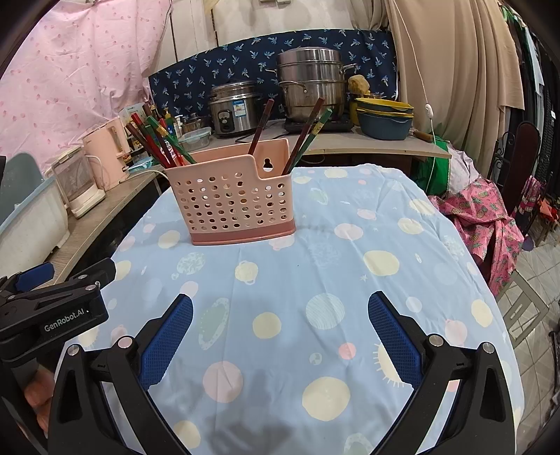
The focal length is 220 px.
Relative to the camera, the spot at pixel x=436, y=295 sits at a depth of 227 millimeters.
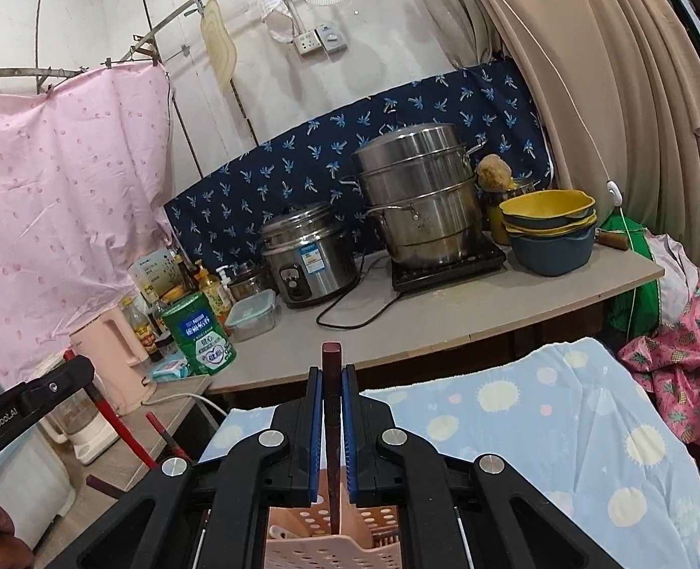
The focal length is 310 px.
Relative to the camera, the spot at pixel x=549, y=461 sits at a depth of 259 millimeters.
